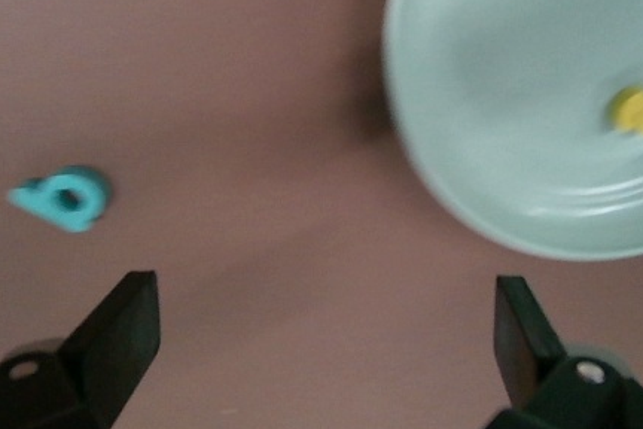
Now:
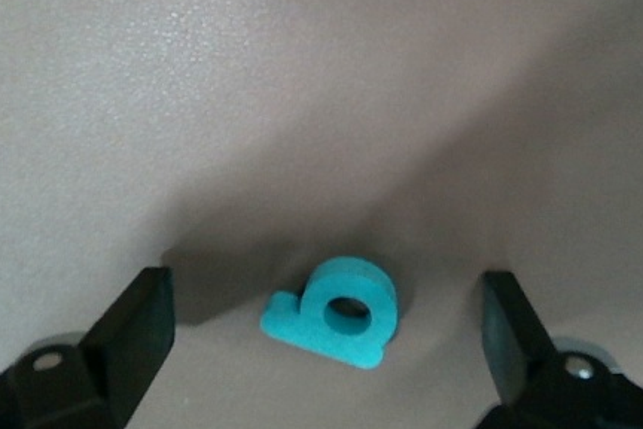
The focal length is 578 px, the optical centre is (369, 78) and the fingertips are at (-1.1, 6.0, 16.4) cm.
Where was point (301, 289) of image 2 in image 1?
[40, 179]
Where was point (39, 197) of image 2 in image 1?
out of view
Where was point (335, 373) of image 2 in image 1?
[52, 233]
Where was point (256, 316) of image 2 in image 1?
[8, 191]
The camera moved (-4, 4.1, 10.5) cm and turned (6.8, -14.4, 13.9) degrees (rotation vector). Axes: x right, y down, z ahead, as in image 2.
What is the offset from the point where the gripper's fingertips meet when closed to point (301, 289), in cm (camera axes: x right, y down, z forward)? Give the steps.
In image 1: (40, 179)
Lens distortion: too large to triangulate
Depth by eye ≈ 14.8 cm
Right of the camera = (x - centre x) × depth / focal length = (301 - 369) × 14.8 / 578 = -1.7 cm
Down from the camera = (y - centre y) × depth / focal length = (289 - 78) × 14.8 / 578 = 5.4 cm
Offset = (right, down, depth) - fingertips = (-1.7, 5.4, 14.8) - (-1.1, 6.0, 16.4) = (-0.6, -0.6, -1.6) cm
Would the fingertips close on that exact spot? yes
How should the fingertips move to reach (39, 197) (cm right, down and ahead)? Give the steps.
In image 1: out of view, so can't triangulate
Depth by eye ≈ 14.8 cm
Right of the camera ≈ -8.6 cm
Down from the camera ≈ 3.1 cm
Offset = (right, down, depth) - fingertips = (-8.6, 3.1, 14.8) - (-1.1, 6.0, 16.4) = (-7.5, -2.9, -1.6) cm
Would the fingertips close on that exact spot? no
